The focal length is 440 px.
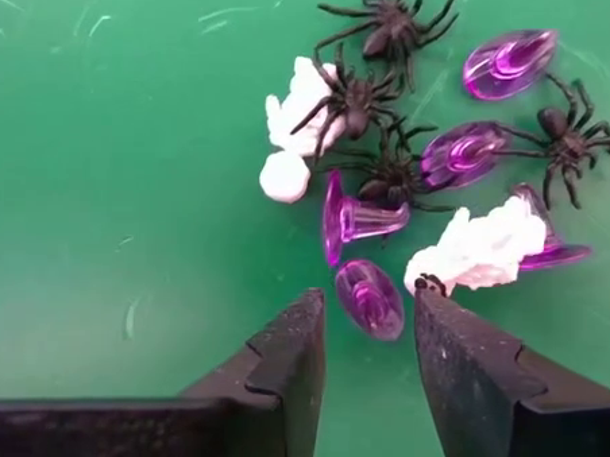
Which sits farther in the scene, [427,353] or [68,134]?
[68,134]

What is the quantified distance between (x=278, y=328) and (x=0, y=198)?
0.326 feet

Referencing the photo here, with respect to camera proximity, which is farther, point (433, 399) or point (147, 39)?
point (147, 39)

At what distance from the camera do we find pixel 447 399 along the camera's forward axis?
0.08m

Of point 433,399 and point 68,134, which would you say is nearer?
point 433,399

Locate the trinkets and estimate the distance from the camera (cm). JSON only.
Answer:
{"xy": [466, 154], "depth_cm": 10.9}

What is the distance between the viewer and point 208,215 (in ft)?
0.41

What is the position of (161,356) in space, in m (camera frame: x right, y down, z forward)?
(-0.042, 0.037, 0.129)

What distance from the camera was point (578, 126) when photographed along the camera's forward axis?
0.11 meters

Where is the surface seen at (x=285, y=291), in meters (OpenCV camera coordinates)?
(-0.005, 0.018, 0.123)

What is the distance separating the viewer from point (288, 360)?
68 millimetres

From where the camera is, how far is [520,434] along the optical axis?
2.22 inches

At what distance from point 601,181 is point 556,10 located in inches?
1.81

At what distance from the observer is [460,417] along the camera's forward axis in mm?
76

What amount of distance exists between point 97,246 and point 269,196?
0.06 m

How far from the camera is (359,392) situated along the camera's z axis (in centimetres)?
12.3

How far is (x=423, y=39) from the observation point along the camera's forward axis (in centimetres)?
11.2

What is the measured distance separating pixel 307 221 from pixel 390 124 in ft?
0.11
